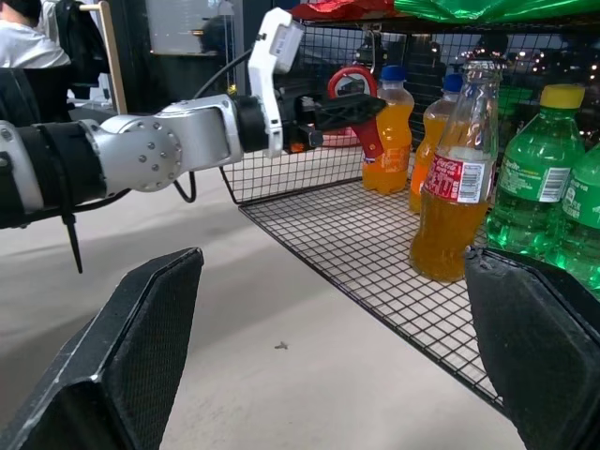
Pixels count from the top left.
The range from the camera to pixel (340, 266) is 13.4 in.
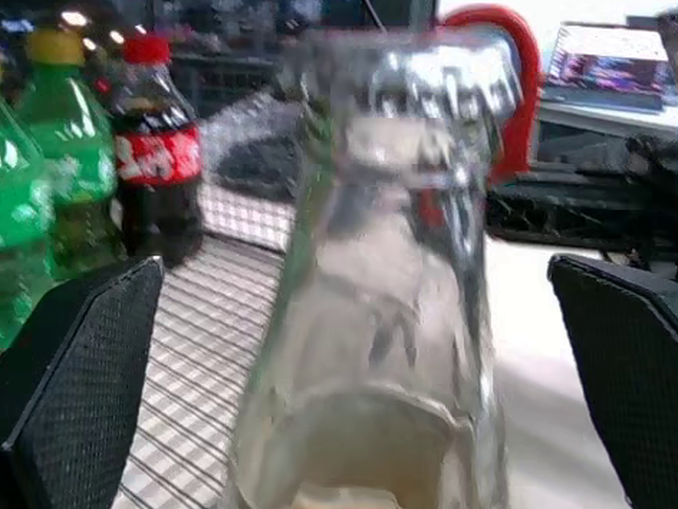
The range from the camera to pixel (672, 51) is 9.2 in.
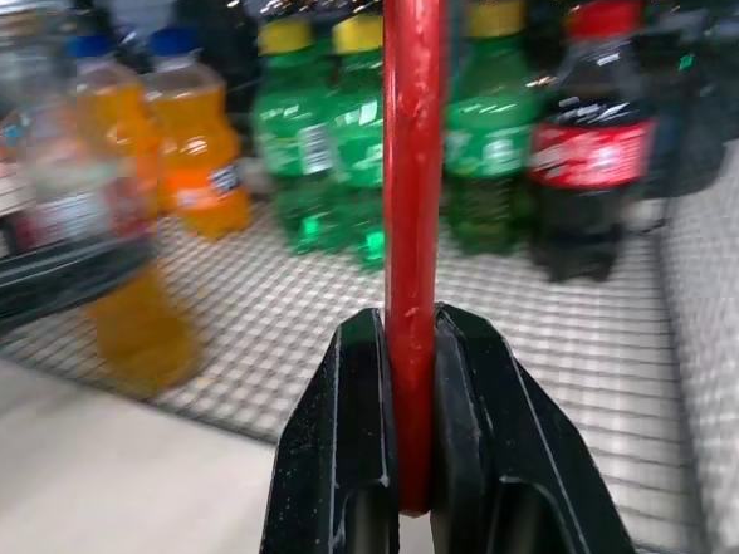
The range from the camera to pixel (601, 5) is 9.9 in.
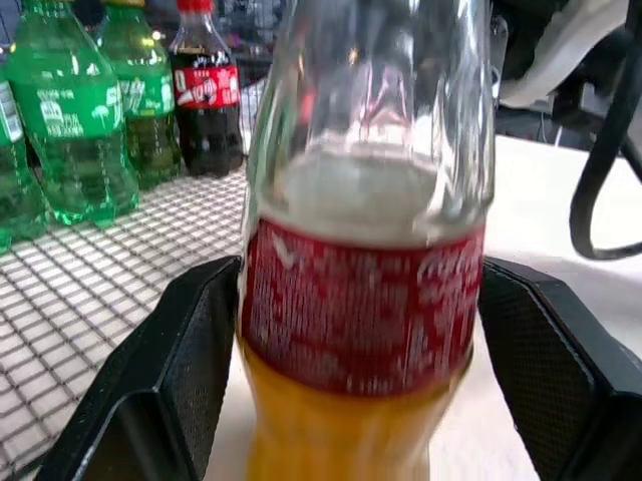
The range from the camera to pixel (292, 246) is 2.6 in.
